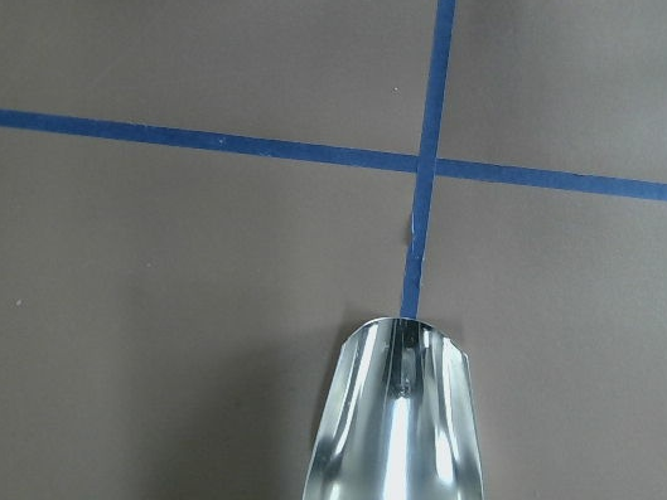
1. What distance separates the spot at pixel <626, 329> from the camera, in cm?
33.6 cm
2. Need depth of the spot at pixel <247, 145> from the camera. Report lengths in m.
0.337 m
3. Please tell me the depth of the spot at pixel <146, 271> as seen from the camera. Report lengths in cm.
34.3 cm
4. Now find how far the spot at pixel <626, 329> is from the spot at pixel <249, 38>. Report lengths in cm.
27.6 cm
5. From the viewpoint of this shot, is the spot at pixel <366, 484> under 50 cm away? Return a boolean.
True
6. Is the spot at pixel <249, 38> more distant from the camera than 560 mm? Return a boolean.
False
